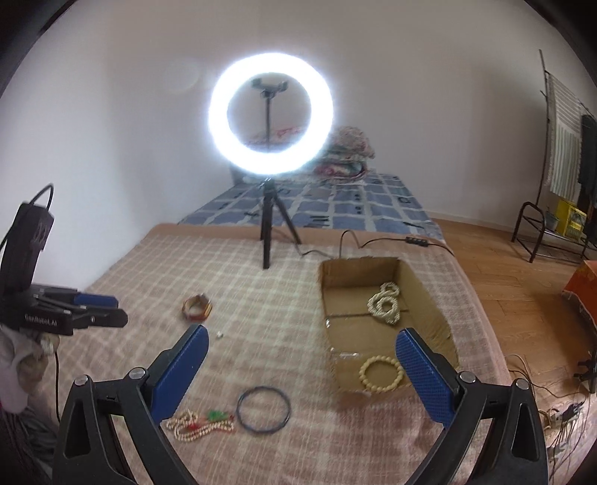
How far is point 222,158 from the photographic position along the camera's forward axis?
111.9 cm

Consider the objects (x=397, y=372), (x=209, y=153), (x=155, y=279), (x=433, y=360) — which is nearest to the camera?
(x=433, y=360)

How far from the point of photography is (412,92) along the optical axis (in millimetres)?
1148

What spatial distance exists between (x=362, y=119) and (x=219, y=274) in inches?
57.70

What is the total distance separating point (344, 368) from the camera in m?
0.292

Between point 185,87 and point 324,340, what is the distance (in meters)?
1.067

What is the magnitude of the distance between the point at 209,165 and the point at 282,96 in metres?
0.827

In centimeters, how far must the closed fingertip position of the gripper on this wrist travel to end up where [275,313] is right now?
28.0

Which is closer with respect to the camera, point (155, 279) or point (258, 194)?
point (155, 279)

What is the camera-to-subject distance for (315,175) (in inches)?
46.93

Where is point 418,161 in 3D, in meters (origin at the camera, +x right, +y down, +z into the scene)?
(0.866, -0.720, 1.420)

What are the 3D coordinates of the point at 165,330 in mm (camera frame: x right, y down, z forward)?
(-250, 131, 358)

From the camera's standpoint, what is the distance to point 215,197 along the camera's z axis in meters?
1.110

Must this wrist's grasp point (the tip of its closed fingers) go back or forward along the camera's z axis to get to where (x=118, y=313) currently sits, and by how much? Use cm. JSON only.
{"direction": "forward", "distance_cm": 3.8}

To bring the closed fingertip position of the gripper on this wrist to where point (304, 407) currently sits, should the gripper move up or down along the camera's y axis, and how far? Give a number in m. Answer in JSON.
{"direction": "down", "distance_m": 0.155}

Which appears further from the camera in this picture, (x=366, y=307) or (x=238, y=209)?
(x=238, y=209)

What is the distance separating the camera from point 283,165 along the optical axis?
1.481 feet

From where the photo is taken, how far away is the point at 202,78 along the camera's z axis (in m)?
0.765

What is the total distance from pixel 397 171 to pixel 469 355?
153.5 centimetres

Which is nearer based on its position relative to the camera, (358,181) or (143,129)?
(143,129)

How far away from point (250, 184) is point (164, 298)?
978mm

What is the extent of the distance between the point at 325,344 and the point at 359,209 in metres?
0.662

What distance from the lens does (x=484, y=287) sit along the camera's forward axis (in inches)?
35.20

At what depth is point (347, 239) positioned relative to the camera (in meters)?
0.624

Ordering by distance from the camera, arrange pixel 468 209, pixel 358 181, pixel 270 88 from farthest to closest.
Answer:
pixel 468 209 > pixel 358 181 > pixel 270 88

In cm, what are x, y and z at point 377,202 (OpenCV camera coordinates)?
(33.6, -24.7, 94.5)

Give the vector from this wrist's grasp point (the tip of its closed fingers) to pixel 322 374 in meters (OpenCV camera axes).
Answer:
(0.030, 0.125, 0.164)
